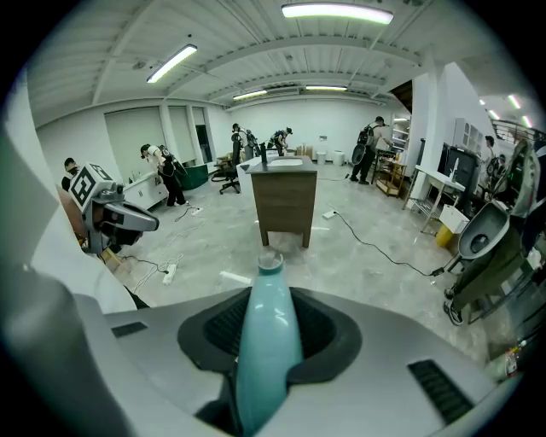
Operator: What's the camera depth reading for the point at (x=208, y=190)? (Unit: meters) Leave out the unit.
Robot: 2.9
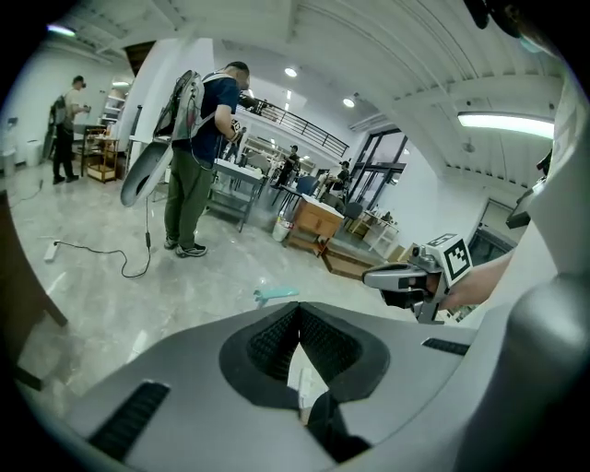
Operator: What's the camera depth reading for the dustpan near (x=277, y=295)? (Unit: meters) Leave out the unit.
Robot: 0.3
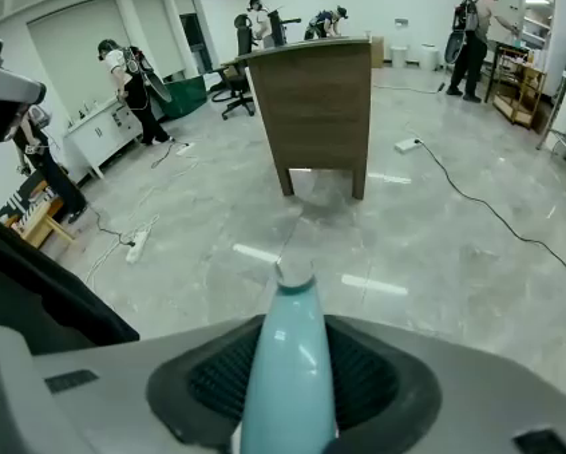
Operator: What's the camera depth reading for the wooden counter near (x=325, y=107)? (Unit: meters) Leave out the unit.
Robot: 0.7
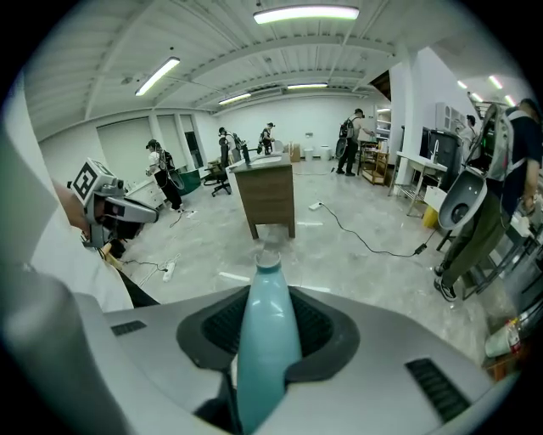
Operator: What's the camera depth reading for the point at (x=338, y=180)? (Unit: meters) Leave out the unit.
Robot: 2.5
